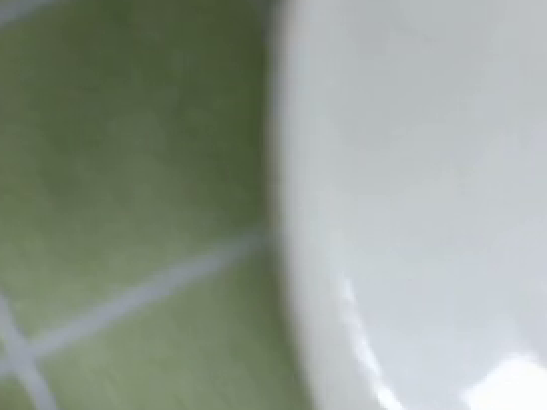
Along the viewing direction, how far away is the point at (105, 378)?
~16.0 centimetres

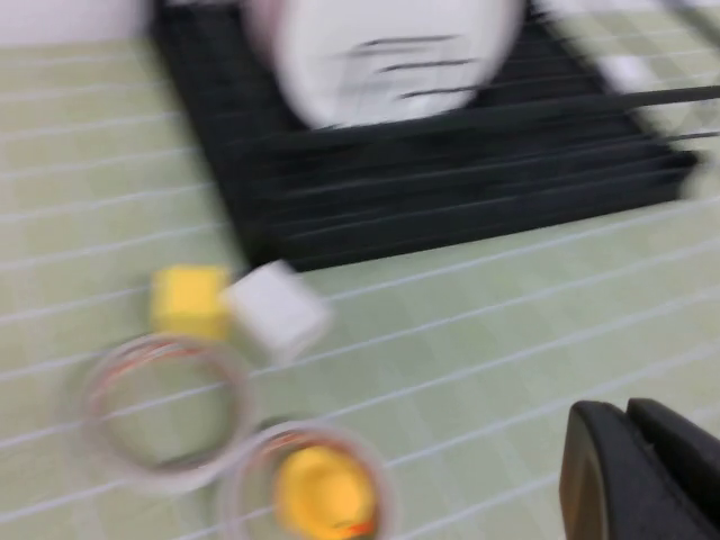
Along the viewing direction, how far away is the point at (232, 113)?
~56.2 centimetres

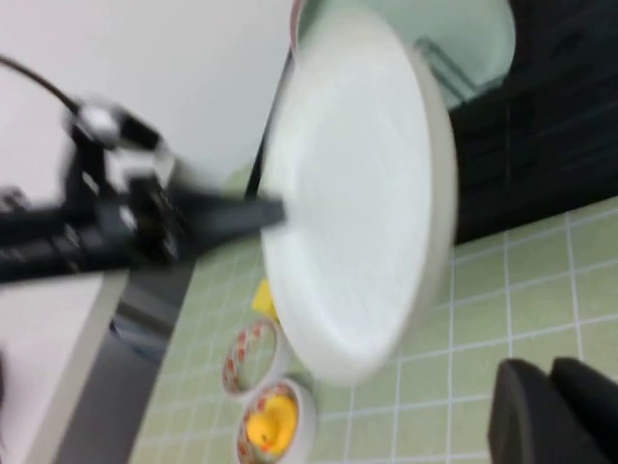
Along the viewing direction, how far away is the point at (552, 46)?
~52.1 centimetres

